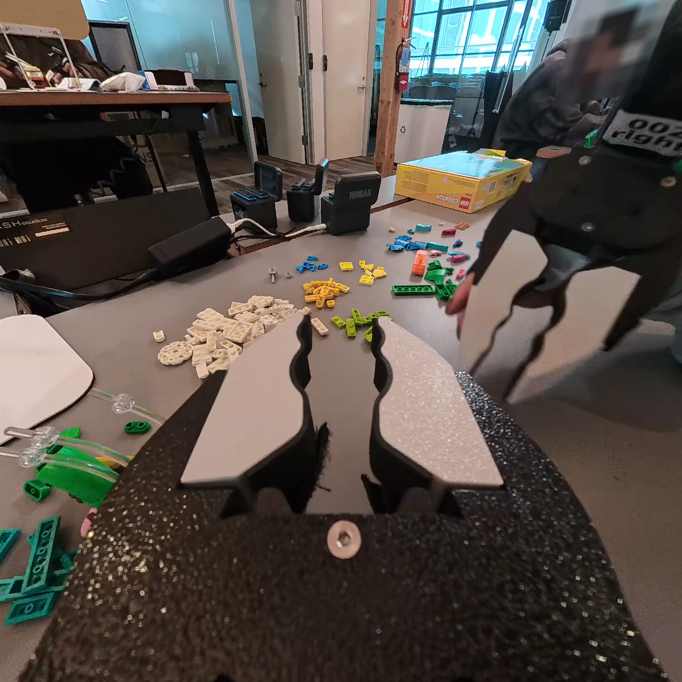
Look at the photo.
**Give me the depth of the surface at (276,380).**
About 8.9cm from the camera.

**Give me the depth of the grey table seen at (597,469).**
About 18.4cm from the camera.

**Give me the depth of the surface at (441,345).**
About 27.2cm from the camera.

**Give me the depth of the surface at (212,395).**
About 8.3cm from the camera.

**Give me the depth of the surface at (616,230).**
About 15.4cm from the camera.

